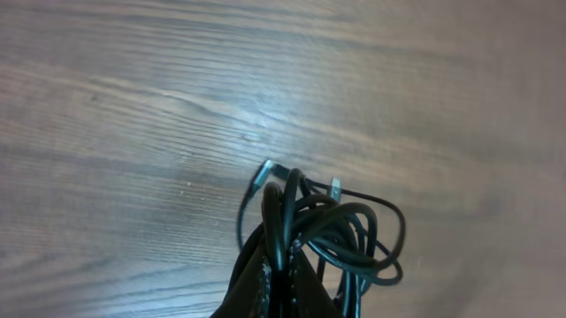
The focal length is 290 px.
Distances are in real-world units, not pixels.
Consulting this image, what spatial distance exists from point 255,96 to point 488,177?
12.67 inches

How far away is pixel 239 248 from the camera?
295mm

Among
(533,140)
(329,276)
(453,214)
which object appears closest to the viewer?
(329,276)

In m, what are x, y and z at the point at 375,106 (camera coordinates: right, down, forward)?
(0.104, -0.061, 0.327)

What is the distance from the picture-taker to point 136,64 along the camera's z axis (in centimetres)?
26.3

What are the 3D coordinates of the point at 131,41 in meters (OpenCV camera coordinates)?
(-0.140, -0.109, 0.261)

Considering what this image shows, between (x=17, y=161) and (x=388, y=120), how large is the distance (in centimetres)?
36.4

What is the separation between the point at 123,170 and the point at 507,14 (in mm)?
492

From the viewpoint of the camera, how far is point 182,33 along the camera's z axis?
0.891 feet

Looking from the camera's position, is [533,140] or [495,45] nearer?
[495,45]

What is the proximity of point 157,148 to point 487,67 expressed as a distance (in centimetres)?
40.7

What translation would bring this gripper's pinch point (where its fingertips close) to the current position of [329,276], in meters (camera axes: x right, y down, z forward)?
(0.053, 0.100, 0.230)

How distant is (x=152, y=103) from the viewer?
268mm

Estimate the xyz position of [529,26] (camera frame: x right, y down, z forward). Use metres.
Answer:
(0.327, -0.177, 0.379)

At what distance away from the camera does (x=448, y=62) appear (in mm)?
350

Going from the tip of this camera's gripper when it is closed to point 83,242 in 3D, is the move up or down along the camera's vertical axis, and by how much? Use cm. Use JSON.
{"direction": "down", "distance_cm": 4.2}

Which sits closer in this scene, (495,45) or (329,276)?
(329,276)

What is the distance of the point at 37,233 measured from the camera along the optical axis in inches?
9.85

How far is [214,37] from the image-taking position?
27.9cm

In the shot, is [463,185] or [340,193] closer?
[340,193]

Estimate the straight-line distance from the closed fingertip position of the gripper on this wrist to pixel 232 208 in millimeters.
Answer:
203

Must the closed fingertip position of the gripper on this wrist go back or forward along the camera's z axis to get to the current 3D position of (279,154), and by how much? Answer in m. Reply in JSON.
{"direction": "forward", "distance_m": 0.206}

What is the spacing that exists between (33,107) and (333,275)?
335 millimetres

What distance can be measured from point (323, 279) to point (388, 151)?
16.5 cm

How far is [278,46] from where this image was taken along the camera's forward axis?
29.5 centimetres

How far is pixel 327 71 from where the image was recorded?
0.310m

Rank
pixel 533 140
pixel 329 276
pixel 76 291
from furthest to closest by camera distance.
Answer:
pixel 533 140, pixel 329 276, pixel 76 291
